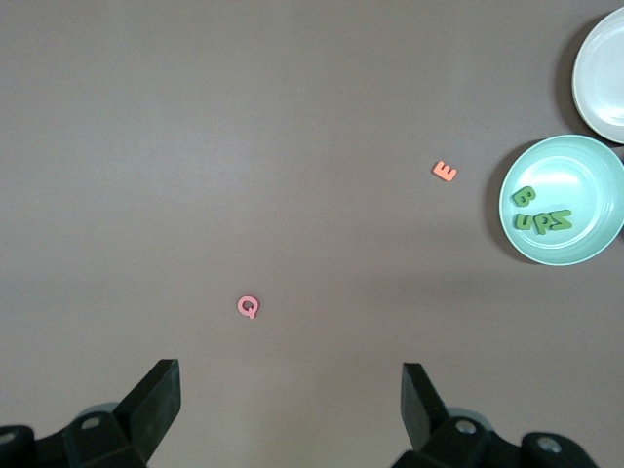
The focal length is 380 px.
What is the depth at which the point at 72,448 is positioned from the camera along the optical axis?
9.5 centimetres

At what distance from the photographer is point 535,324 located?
2.043 ft

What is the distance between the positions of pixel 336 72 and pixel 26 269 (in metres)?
0.594

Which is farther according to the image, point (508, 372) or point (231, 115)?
point (508, 372)

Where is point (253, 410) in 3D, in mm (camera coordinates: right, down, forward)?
(-107, 297, 647)

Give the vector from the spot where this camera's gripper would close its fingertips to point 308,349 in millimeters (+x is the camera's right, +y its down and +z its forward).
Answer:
(0, 124, 467)

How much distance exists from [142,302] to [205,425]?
0.786 feet

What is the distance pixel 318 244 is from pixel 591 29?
52.4 cm

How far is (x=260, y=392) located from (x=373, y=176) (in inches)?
16.01

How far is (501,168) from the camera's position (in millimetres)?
590

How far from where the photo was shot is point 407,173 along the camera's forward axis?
59.2 cm

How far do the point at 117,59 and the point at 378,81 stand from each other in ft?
1.316

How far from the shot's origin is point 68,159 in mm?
593

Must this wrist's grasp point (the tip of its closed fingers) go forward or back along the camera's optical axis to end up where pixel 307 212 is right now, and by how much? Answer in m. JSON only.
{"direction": "forward", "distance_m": 0.437}

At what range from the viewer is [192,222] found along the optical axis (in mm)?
605

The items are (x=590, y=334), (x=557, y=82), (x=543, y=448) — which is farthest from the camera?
(x=590, y=334)

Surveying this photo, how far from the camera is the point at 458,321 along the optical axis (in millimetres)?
623

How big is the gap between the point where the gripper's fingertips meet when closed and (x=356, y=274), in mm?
457

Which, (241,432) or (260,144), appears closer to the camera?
(260,144)

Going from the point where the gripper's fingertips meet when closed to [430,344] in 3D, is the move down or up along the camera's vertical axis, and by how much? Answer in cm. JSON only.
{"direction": "down", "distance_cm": 11.6}

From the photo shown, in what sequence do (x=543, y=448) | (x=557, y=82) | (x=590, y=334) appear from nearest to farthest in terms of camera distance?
(x=543, y=448) → (x=557, y=82) → (x=590, y=334)

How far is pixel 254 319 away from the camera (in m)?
0.625

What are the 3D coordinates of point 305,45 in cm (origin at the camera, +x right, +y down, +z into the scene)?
(-1.4, -29.2, 56.9)

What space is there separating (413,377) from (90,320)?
2.125 ft

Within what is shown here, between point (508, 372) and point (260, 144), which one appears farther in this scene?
point (508, 372)

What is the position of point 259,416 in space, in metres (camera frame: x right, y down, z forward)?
(-0.095, 0.308, 0.648)

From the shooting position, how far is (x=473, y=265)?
0.611 m
